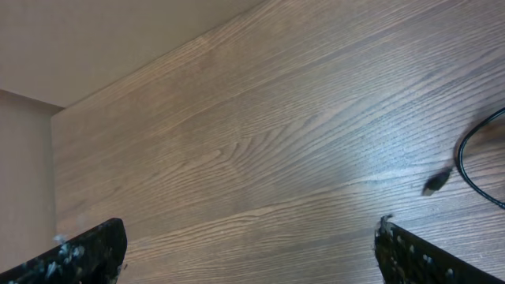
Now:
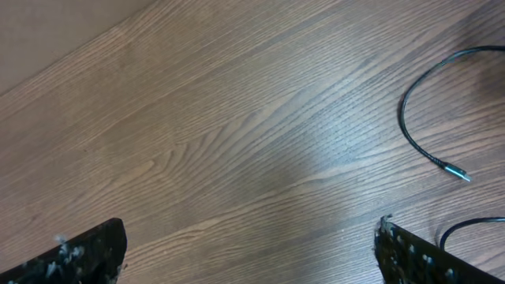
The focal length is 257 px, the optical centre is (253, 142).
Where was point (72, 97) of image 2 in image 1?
[159, 92]
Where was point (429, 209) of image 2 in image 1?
[490, 222]
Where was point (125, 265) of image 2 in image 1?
[186, 239]
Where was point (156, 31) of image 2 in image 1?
[235, 41]
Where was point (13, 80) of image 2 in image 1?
[115, 76]
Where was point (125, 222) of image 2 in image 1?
[190, 201]
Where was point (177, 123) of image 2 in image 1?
[245, 119]
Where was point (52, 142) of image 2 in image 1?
[138, 128]
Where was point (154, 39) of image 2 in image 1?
[232, 47]
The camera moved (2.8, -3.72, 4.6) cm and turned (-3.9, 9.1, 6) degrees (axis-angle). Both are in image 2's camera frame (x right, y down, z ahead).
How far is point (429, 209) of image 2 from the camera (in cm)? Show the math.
In image 1: (490, 222)
Lens distortion: small
Without the rotation = (490, 222) rotated by (3.9, -9.1, -6) degrees = (426, 175)
Shift in y = 175 − 209 = -34 px
Pixels from centre = 175 − 142 = 33 px
Depth = (focal length × move down − pixels from centre × move ahead) ÷ shift = (257 × (-3.72) − 33 × 4.6) ÷ (-34) = (-956.04 − 151.8) ÷ (-34) = -1107.84 ÷ (-34) = 32.6 cm
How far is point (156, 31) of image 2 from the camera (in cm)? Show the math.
In image 1: (235, 41)
Lens distortion: small
Without the rotation = (235, 41) rotated by (3.9, -9.1, -6) degrees = (180, 22)
Shift in x = 180 − 156 = 24 px
Pixels from centre = 180 − 253 = -73 px
Depth = (focal length × move right − pixels from centre × move ahead) ÷ shift = (257 × 2.8 − (-73) × 4.6) ÷ 24 = (719.6 − (-335.8)) ÷ 24 = 1055.4 ÷ 24 = 44.0 cm
